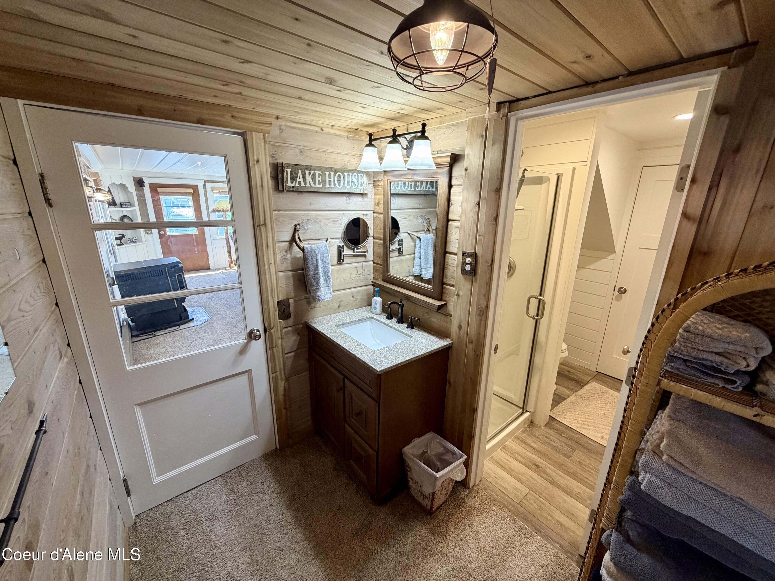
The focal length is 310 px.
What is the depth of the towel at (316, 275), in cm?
196.7
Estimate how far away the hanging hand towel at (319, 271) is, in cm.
196.7
